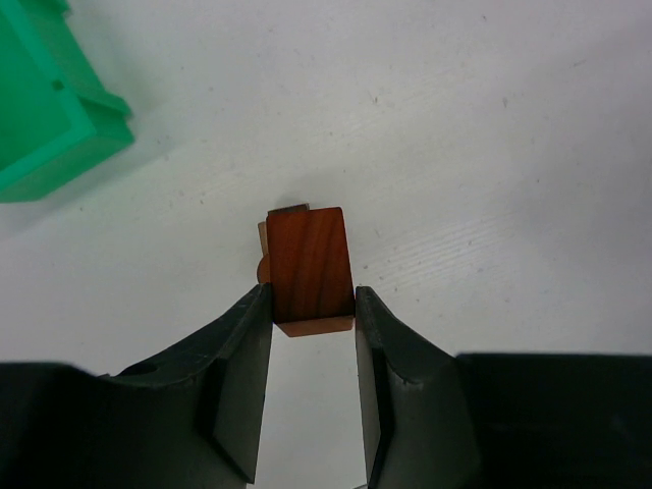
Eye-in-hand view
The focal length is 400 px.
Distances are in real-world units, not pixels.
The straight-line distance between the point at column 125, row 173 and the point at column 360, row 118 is 196mm.
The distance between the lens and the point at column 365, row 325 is 105mm.
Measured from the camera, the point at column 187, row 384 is 62mm away.
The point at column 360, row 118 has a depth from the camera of 314mm.
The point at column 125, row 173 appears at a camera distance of 323mm.
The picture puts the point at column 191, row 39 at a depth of 310mm.
